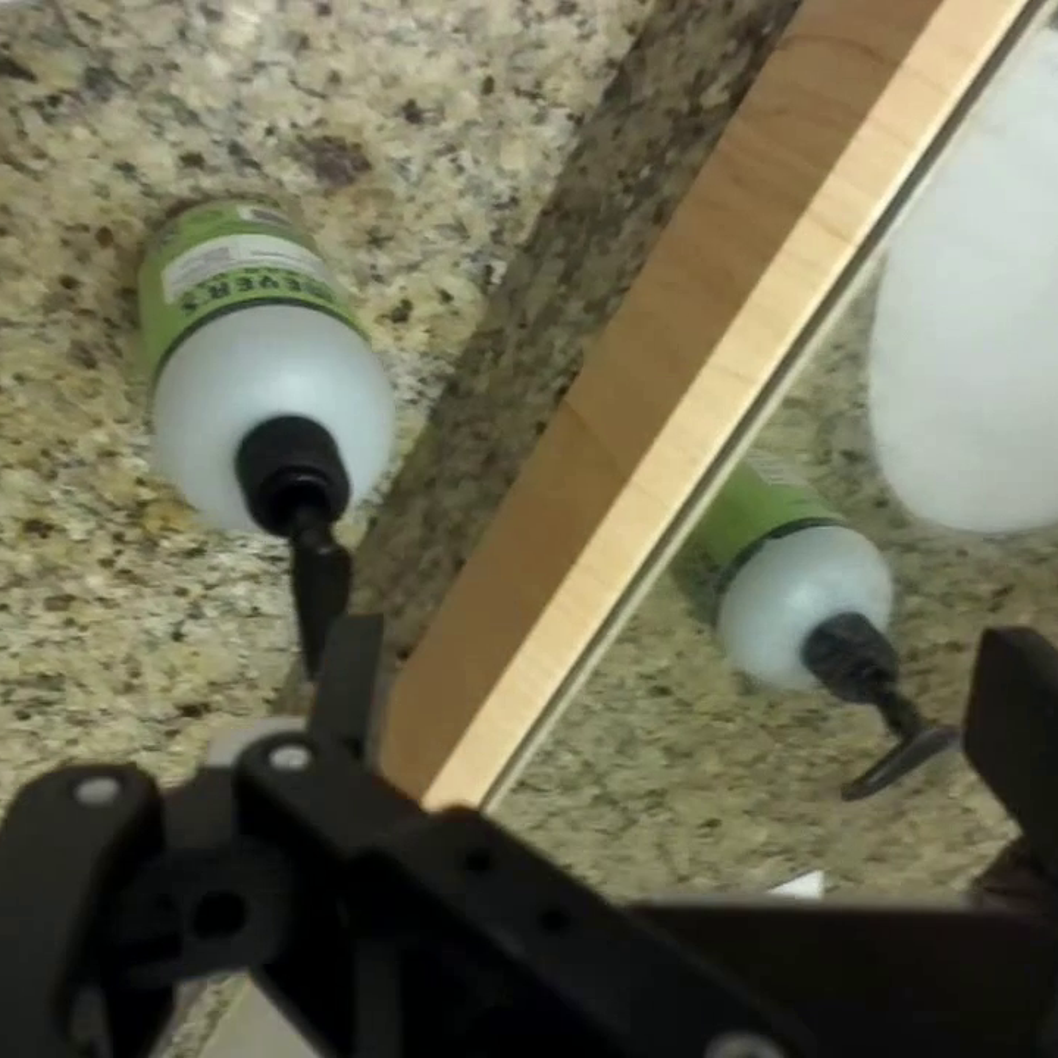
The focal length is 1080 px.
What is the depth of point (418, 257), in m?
0.396
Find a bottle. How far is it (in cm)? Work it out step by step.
Location: (786, 575)
Opposite edges: (753, 680), (888, 568)
Apparent size = sqrt((888 - 753)^2 + (680 - 568)^2) = 175 px
Physical size ≈ 6.4 cm
Distance = focal length * physical size / apparent size = 1080 * 6.4 / 175 = 39.5 cm
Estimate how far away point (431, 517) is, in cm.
41.0
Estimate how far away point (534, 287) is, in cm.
38.8
